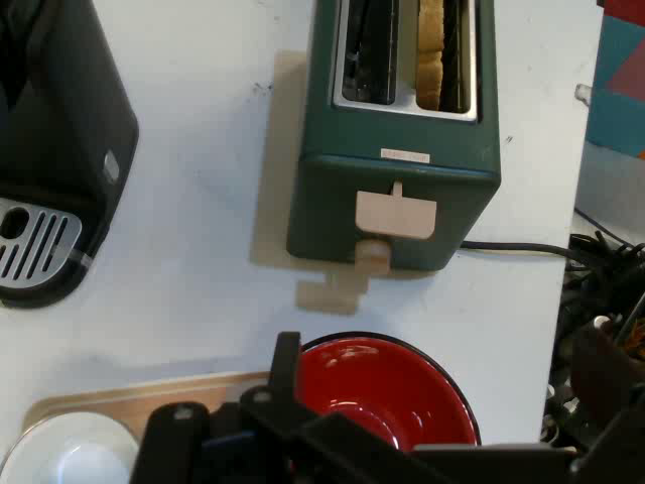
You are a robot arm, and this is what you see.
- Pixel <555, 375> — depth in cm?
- about 85.2 centimeters
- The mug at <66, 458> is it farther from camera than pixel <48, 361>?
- no
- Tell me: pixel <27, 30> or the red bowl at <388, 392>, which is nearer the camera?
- pixel <27, 30>
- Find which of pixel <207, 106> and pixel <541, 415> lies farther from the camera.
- pixel <207, 106>
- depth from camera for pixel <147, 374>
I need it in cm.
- about 46.8 centimeters
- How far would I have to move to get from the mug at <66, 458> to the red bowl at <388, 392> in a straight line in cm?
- about 22.2 centimeters
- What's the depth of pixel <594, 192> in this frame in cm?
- about 136.0 centimeters
